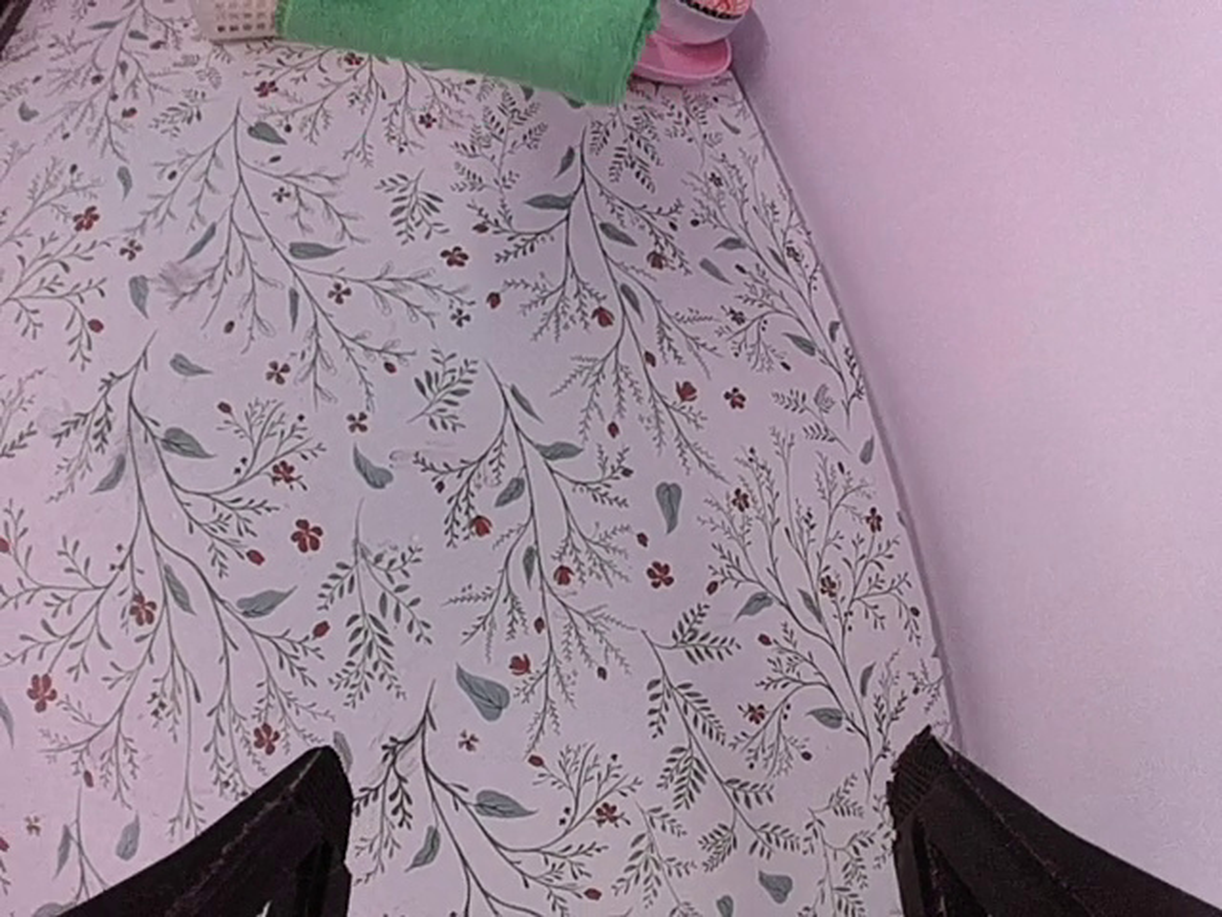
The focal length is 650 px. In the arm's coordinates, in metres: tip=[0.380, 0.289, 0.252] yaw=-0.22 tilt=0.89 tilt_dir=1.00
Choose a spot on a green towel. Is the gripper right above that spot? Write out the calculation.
Green towel: pixel (575, 48)
Spot straight below the gripper: (434, 724)
Gap right in the image ≈ 0.002 m
Gap up in the image ≈ 0.228 m
Image right, in the arm's axes = (cos(yaw), sin(yaw)) = (cos(-0.22), sin(-0.22)) = (0.976, -0.218)
Image up, in the arm's axes = (-sin(yaw), cos(yaw)) = (0.218, 0.976)
Move = gap right · image right + gap up · image up = 0.002 · (0.976, -0.218) + 0.228 · (0.218, 0.976) = (0.052, 0.222) m
Goal = tip + move = (0.380, 0.289) + (0.052, 0.222) = (0.432, 0.511) m
Distance to move = √(0.052² + 0.222²) = 0.228 m
Lined up (within 0.02 m)? 0.228 ≥ 0.02, so no
